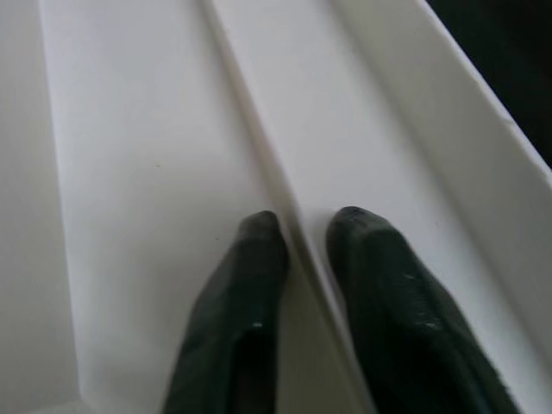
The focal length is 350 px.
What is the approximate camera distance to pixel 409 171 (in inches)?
4.45

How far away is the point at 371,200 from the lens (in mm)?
105

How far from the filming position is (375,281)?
0.067m

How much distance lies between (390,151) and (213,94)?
2.68 inches

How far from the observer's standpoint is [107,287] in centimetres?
10.4

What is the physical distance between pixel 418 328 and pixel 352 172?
6.1 centimetres

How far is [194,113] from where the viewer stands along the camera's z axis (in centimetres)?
12.9

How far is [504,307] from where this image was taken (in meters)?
0.096

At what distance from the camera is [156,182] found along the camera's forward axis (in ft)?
0.389

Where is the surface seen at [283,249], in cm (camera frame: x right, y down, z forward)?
(0.1, 1.0, 8.0)

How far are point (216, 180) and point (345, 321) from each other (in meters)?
0.062

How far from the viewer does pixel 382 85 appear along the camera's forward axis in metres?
0.123

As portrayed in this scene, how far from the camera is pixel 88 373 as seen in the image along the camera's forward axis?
0.095 meters

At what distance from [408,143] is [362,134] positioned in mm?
16

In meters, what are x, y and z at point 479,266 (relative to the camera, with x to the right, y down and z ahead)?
(0.059, 0.018, 0.100)

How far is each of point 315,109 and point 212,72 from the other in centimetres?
4.5

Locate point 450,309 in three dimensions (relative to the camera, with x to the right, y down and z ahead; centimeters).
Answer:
(3.1, 1.9, 6.2)

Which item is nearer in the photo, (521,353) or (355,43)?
(521,353)

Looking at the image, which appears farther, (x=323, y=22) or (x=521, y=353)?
(x=323, y=22)
